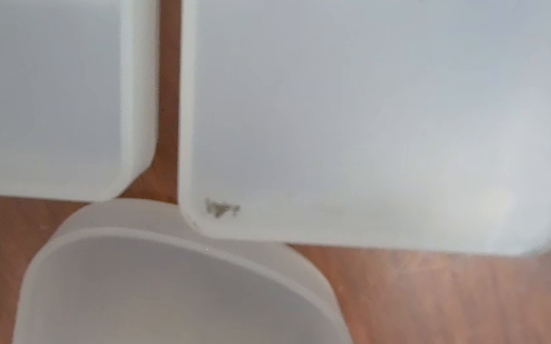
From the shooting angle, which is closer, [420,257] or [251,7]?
[251,7]

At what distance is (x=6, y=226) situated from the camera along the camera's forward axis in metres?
0.097

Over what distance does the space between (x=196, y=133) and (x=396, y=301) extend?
2.76 inches

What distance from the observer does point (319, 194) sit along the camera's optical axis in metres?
0.080

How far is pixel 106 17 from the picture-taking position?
67 mm

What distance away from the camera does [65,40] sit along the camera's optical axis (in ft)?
0.219

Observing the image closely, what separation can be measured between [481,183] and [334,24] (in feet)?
0.122

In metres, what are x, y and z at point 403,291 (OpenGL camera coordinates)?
(0.030, -0.028, -0.115)

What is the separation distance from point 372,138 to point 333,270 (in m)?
0.042

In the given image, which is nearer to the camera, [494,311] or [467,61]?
[467,61]

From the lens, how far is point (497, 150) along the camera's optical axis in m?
0.083

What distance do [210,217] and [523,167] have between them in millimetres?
55

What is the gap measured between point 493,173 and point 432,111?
15mm

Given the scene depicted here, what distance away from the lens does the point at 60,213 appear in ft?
0.321

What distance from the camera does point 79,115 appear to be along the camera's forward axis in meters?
0.070

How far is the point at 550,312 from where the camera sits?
12.1 centimetres

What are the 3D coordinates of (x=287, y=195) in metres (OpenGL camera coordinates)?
(0.001, -0.004, -0.080)

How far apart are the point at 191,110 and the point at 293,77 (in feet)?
0.059

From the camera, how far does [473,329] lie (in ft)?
0.394

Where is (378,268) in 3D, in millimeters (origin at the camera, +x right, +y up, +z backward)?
(24, -23, -112)
